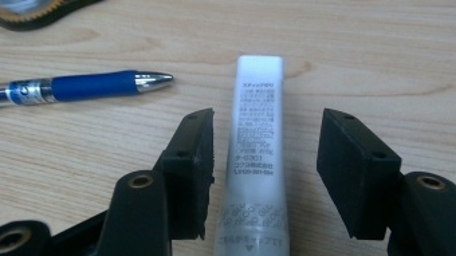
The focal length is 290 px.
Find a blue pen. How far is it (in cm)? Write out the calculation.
Pixel: (55, 87)
Edge pixels: (62, 77), (64, 101)
Apparent size = sqrt((64 - 62)**2 + (101 - 77)**2) = 24 px
Physical size ~ 1.1 cm
Distance = focal length * physical size / apparent size = 290 * 1.1 / 24 = 13.3 cm
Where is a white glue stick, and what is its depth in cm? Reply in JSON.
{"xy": [258, 161], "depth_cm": 9.8}
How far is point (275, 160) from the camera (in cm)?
9.9
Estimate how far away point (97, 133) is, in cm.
13.1
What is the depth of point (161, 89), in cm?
14.1
